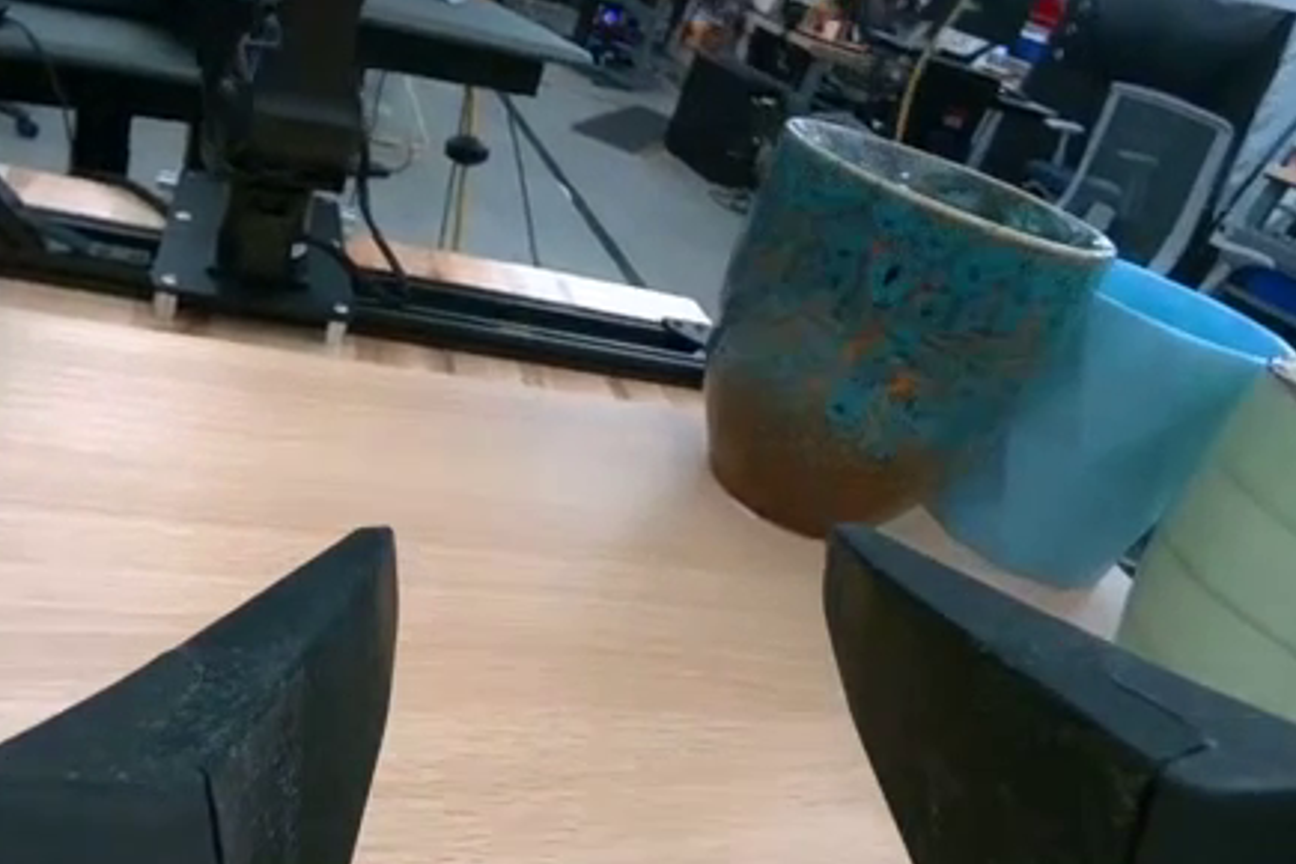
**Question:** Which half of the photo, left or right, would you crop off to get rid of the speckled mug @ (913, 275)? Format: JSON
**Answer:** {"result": "right"}

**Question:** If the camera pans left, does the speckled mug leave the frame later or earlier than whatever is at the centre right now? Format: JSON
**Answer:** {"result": "earlier"}

